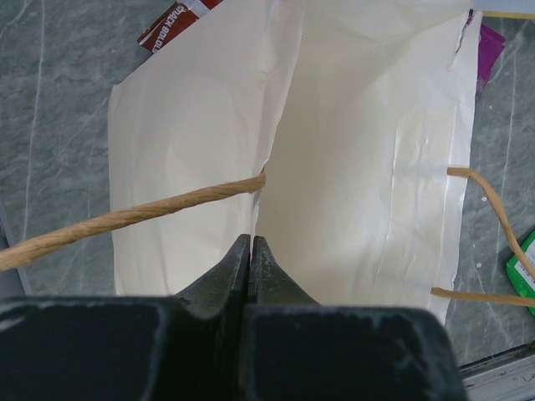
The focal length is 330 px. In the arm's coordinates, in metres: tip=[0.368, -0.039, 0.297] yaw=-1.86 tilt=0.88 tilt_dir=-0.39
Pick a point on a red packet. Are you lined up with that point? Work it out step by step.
Red packet: at (186, 12)
Where the gripper would land, going straight down: (247, 217)
Gap right in the image ≈ -0.073 m
Gap up in the image ≈ 0.245 m
Image right, in the arm's axes = (cos(yaw), sin(yaw)) = (cos(-1.86), sin(-1.86)) = (-0.285, -0.958)
Image up, in the arm's axes = (-sin(yaw), cos(yaw)) = (0.958, -0.285)
Move = gap right · image right + gap up · image up = -0.073 · (-0.285, -0.958) + 0.245 · (0.958, -0.285) = (0.256, 0.000) m
Target = tip + move = (0.368, -0.039) + (0.256, 0.000) = (0.624, -0.039) m
Distance to move = √(0.256² + 0.000²) = 0.256 m
Lined up (within 0.02 m)? 0.256 ≥ 0.02, so no
